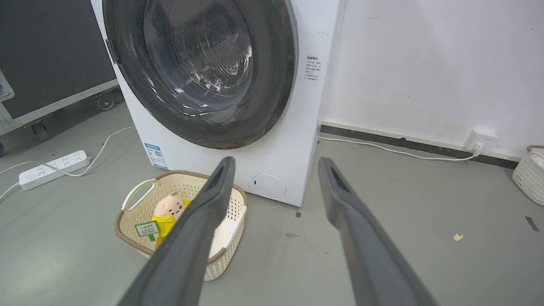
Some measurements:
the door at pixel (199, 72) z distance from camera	58 cm.
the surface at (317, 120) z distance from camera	48 cm.
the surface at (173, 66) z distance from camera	58 cm.
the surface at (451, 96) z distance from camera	83 cm.
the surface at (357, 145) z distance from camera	103 cm.
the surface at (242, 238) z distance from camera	63 cm.
